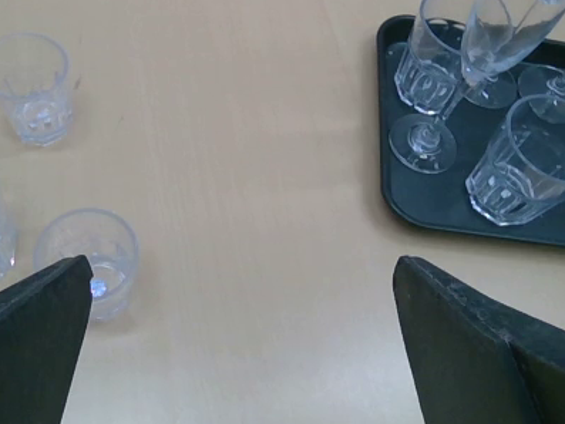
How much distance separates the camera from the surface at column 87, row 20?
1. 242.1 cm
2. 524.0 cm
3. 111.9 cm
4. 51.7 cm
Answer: 4. 51.7 cm
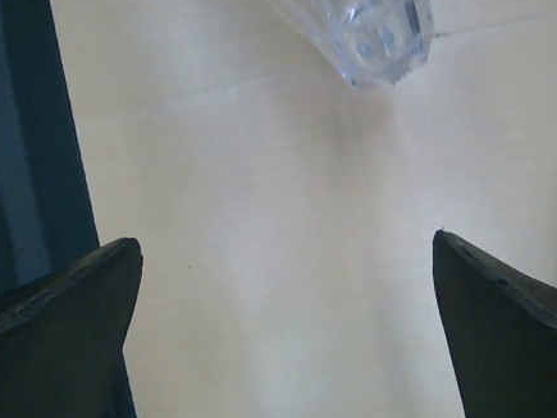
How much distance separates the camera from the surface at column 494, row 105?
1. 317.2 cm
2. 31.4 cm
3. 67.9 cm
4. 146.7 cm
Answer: 2. 31.4 cm
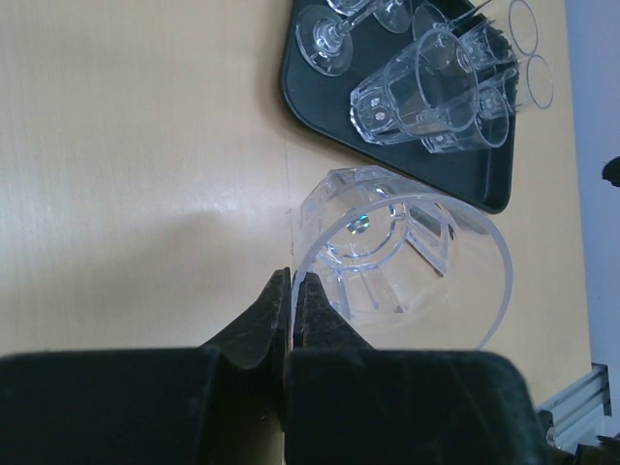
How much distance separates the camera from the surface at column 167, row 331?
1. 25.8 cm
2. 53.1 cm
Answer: 1. 25.8 cm
